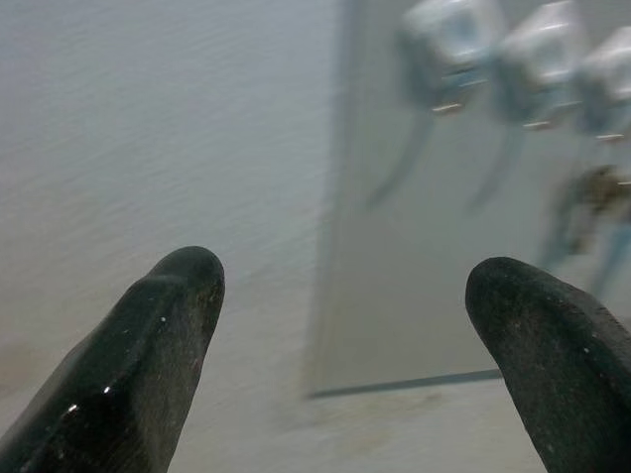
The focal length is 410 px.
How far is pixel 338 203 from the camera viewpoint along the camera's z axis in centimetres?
20.8

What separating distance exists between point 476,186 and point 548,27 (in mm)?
88

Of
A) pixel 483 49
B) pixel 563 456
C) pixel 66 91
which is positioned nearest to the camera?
pixel 563 456

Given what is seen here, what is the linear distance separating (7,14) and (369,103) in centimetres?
14.8

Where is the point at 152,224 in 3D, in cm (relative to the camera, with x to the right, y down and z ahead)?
(-7.5, -0.5, 18.6)

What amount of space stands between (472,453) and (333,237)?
21.1 centimetres

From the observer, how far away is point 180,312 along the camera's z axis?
0.073 meters

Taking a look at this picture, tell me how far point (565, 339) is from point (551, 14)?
207 mm

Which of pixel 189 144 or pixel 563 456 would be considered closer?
pixel 563 456

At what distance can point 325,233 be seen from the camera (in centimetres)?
21.1

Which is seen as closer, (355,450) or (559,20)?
(559,20)

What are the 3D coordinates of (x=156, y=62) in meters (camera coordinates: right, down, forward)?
(-0.066, -0.072, 0.167)

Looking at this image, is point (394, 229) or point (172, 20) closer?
point (172, 20)

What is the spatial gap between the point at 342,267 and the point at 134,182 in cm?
11.1

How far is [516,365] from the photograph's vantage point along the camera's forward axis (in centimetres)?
8.2

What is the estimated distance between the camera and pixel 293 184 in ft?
0.654

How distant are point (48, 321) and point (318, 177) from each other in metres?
0.142

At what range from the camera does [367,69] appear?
0.629 feet

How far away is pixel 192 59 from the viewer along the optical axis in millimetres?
171

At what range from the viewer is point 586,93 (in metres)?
0.226

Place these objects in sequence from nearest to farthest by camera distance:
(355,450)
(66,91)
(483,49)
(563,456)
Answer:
(563,456) → (66,91) → (483,49) → (355,450)

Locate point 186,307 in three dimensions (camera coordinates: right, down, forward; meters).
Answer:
(-0.024, 0.013, 0.076)

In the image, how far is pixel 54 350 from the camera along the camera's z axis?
189mm
